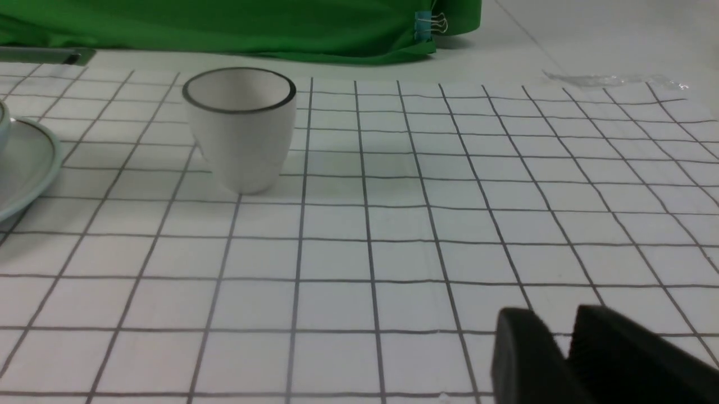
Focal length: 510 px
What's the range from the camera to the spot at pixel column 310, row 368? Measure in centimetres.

I'd estimate 27.3 centimetres.

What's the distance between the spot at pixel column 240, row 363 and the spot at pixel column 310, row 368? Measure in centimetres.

roughly 3.8 centimetres

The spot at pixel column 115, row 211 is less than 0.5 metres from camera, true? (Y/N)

Y

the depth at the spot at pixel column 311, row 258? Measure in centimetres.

It's about 34.2 centimetres away.

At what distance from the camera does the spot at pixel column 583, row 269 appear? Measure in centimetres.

It's 35.3 centimetres away.

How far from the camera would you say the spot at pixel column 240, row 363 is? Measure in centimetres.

The spot at pixel column 240, row 363 sits about 27.2 centimetres away.

